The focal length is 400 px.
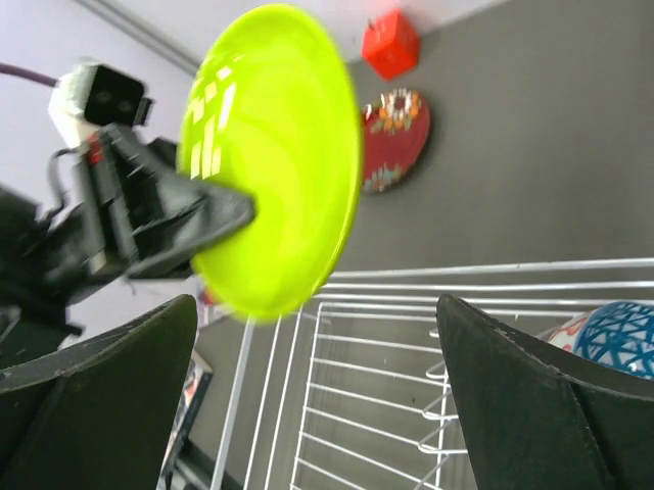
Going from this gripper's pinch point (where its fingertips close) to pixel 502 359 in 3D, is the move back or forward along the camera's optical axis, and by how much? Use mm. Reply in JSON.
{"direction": "back", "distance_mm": 53}

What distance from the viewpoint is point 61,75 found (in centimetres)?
67.6

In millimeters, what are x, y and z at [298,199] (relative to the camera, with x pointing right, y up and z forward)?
(-14, 24, 202)

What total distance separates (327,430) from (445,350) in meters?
0.394

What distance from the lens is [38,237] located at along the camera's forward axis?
278mm

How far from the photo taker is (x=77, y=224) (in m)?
0.263

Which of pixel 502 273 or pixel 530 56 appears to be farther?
pixel 530 56

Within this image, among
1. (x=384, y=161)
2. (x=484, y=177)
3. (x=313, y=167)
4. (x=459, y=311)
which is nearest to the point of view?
(x=459, y=311)

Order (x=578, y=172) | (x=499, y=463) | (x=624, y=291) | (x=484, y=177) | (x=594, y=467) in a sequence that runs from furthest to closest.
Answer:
(x=484, y=177), (x=578, y=172), (x=624, y=291), (x=499, y=463), (x=594, y=467)

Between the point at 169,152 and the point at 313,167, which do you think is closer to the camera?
the point at 313,167

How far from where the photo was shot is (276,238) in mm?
211

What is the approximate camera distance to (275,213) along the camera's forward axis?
0.213 metres

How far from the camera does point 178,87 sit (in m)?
0.811

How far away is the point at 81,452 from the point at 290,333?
1.693 ft

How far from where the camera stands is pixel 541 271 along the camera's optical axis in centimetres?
37.3

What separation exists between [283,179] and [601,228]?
29.9 cm

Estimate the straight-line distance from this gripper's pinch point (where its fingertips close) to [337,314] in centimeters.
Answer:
38.7

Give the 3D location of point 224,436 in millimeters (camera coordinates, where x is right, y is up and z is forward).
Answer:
(-156, -287, 606)

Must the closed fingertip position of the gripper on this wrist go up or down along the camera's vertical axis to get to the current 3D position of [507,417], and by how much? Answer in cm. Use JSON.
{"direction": "down", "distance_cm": 2.0}

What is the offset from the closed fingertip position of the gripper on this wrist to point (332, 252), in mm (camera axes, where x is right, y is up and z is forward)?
(6, 18, 6)

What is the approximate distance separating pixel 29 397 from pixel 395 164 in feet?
1.685

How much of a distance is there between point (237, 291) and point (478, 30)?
0.497m

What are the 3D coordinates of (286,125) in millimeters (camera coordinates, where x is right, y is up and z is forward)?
(-20, 62, 202)

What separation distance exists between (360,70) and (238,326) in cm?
48.2

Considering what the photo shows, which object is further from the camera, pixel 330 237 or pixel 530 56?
pixel 530 56

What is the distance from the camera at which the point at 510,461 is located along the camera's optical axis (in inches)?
3.63

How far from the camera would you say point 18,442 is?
0.061 m
